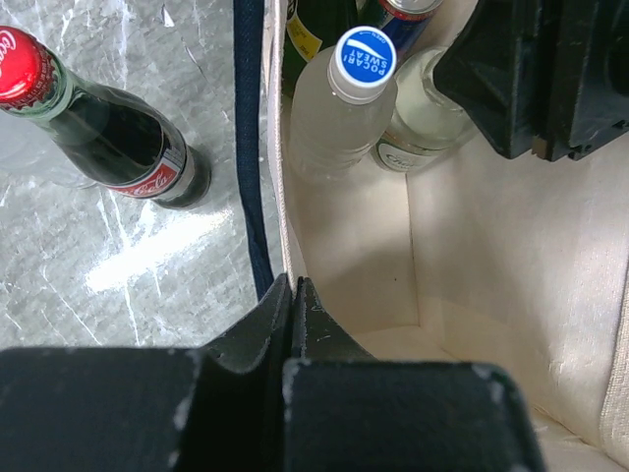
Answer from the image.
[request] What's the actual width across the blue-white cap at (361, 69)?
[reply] 2.8 centimeters
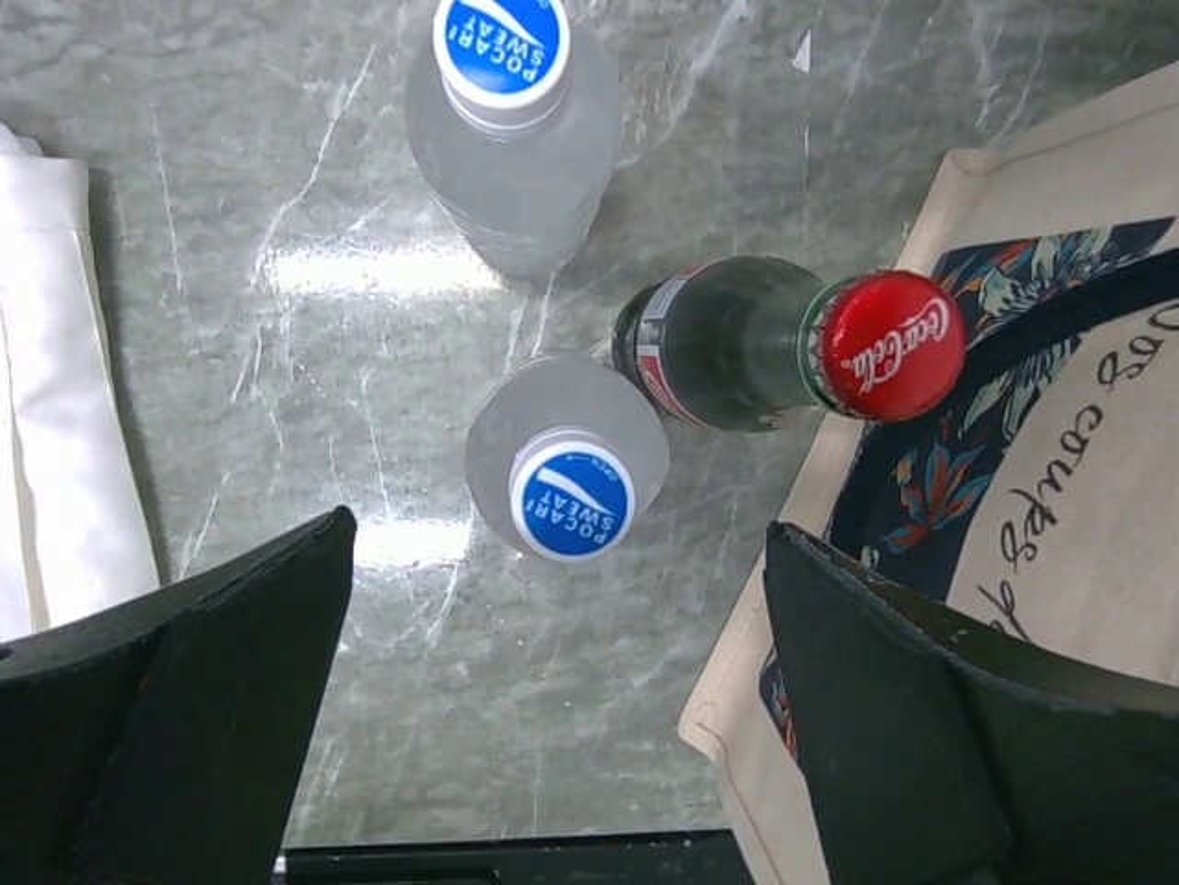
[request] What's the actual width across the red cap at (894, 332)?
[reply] 2.6 centimeters
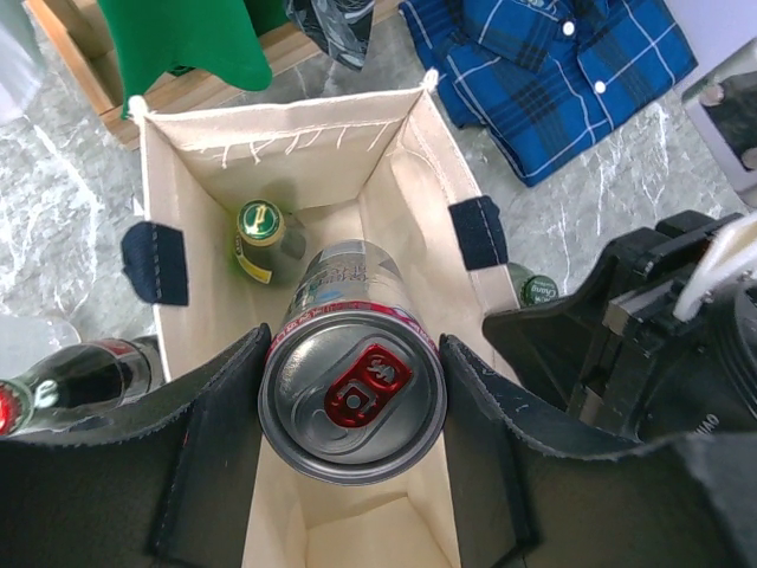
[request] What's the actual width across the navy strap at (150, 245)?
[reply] 2.7 centimeters
